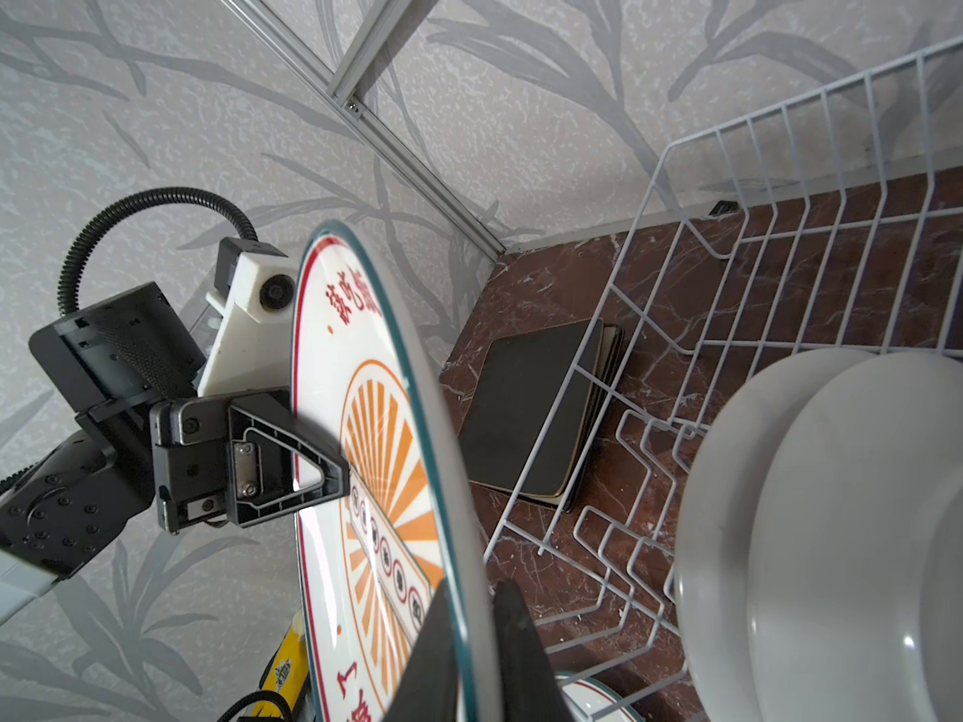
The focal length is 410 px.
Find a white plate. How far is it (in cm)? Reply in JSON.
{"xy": [736, 449], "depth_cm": 17.4}
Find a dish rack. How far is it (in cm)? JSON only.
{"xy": [889, 244], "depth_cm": 33.2}
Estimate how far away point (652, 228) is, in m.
0.55
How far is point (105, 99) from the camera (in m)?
0.54
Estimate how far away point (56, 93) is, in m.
0.52
